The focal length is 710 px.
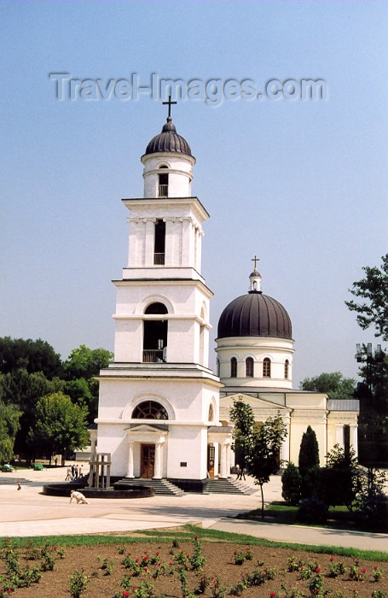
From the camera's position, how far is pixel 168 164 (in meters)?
38.9

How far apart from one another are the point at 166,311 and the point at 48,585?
25.2 m

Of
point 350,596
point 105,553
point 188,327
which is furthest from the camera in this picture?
point 188,327

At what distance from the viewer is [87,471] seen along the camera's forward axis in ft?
184

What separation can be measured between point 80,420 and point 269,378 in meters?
16.4

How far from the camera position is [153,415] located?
36.6m

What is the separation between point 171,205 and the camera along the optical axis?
125 feet

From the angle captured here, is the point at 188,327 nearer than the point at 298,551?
No

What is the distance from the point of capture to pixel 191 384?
119 ft

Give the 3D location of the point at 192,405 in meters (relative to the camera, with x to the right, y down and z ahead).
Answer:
(-0.09, 5.41, 36.16)

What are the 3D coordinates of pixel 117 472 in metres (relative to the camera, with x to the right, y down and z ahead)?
(-3.89, 8.80, 35.97)

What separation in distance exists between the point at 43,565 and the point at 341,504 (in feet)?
50.9

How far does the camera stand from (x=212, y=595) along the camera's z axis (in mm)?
12312

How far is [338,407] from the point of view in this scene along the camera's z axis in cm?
6084

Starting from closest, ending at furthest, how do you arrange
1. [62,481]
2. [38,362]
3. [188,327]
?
[188,327], [62,481], [38,362]

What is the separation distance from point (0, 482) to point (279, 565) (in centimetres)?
3023

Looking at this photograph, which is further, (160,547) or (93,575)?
(160,547)

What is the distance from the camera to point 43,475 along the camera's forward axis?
165 ft

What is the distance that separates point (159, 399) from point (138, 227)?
931cm

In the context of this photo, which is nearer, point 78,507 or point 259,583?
point 259,583

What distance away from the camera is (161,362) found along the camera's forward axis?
36969mm

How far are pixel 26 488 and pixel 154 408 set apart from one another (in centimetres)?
821

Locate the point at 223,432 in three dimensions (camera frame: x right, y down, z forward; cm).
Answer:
(160, 715, 3800)
